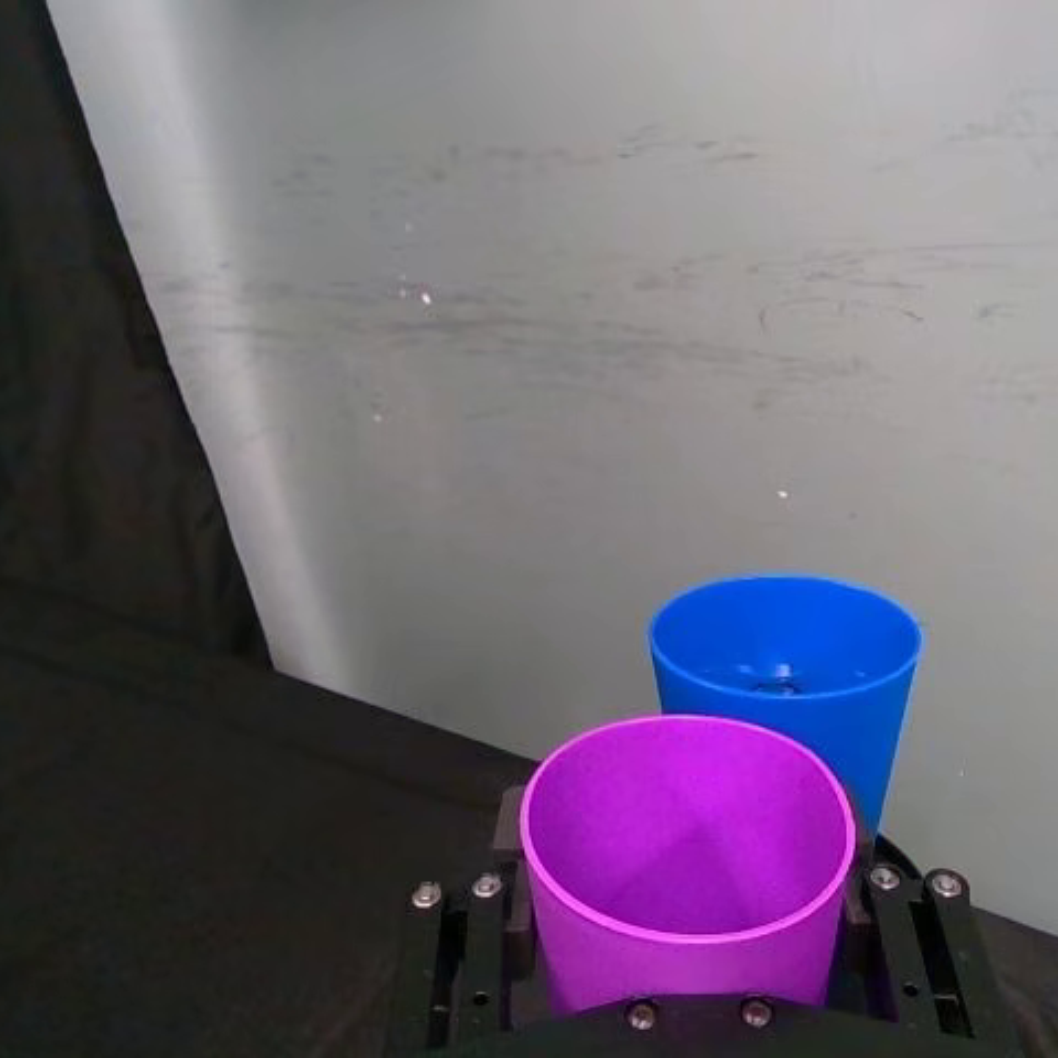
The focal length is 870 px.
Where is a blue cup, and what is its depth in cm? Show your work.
Position in the image: (796, 655)
Opposite edges: (677, 596), (900, 725)
Size in the image = sqrt((900 - 677)^2 + (725 - 596)^2) = 258 px
Physical size: about 6.2 cm
Depth = focal length * physical size / size in the image = 870 * 6.2 / 258 = 20.9 cm
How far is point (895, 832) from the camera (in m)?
0.71
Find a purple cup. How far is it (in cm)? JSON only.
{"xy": [688, 838], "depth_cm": 16.0}
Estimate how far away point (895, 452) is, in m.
0.59
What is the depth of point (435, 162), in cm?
68.3
